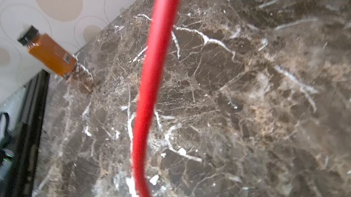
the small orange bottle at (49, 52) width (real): 5.1 cm
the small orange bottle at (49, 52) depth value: 39.2 cm
